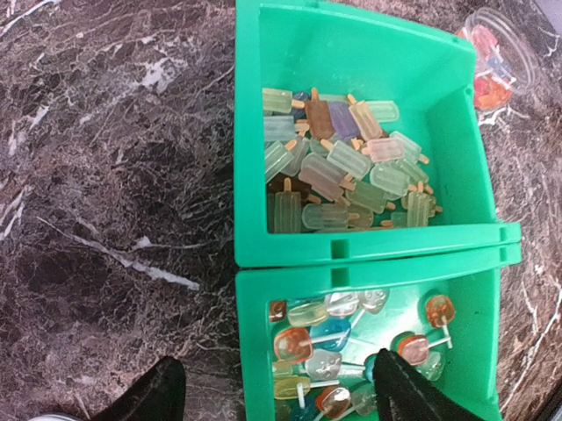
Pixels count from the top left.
What's the along-axis gap between the gripper tips and the green bin located at (297, 44)?
Options: 19.8 cm | 5.2 cm | 10.1 cm | 2.7 cm
10.1 cm
Looking at the wrist camera feed, what's the up/down separation between the green bin located at (297, 44) and the gripper's pointing line?
Options: down by 11.0 cm | up by 11.0 cm
up by 11.0 cm
how much do we shift the wrist sideways to center the fingers on the green bin located at (297, 44)
Right by 0.9 cm
